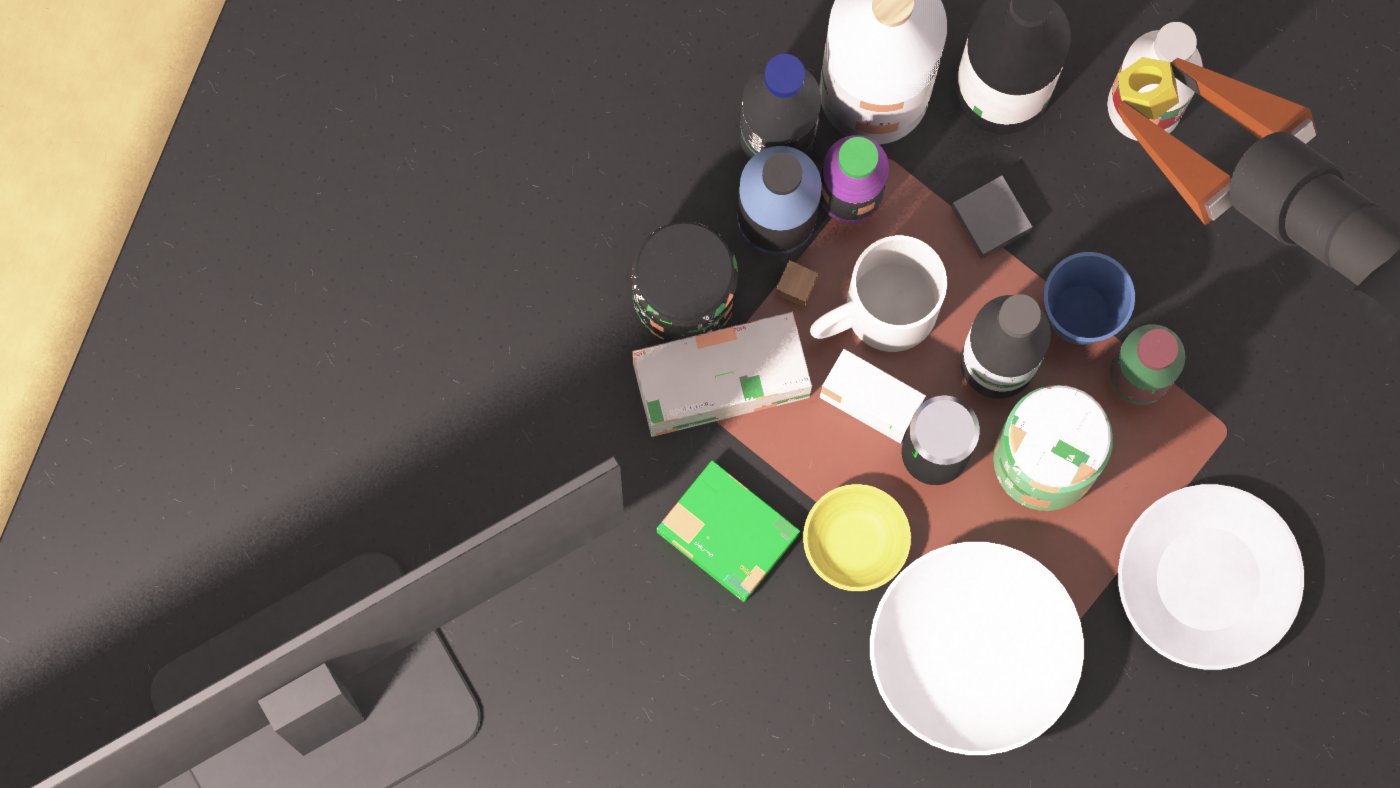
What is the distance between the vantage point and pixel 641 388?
363.0cm

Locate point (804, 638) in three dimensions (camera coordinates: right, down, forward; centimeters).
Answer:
(8.2, 19.1, 366.2)

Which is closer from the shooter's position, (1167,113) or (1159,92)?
(1159,92)

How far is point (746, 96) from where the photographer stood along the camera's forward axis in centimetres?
357.5

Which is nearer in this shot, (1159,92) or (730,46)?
(1159,92)

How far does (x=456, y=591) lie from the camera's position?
3.418 meters

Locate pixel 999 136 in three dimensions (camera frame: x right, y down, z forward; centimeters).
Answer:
(23.7, -20.4, 372.0)

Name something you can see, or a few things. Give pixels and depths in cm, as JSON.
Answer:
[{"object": "bottle", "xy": [853, 179], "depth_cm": 358.3}]

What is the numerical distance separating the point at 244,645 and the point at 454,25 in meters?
0.520

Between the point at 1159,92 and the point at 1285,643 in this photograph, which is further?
the point at 1285,643

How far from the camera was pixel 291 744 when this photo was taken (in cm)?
351.2

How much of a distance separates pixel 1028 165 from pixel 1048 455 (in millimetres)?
289

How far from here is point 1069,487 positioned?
355.3 cm

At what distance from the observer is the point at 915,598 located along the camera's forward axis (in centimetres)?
364.6

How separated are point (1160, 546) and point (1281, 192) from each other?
49.8cm

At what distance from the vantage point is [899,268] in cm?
369.9

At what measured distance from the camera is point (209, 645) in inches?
143.63

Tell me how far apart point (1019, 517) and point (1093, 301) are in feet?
0.594
